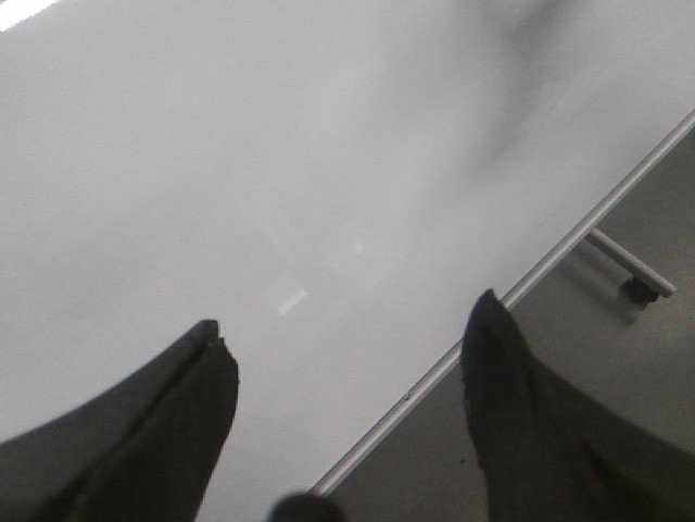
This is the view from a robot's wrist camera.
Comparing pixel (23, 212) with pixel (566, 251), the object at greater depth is pixel (566, 251).
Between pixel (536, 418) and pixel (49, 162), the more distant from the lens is pixel (49, 162).
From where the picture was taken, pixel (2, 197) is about 23.9 centimeters away.
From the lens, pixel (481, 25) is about 36.6 centimeters away.
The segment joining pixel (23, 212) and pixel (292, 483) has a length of 25.7 centimeters.
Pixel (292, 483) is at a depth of 38.3 centimeters.
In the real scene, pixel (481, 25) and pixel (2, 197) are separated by 30.4 centimeters, point to point.
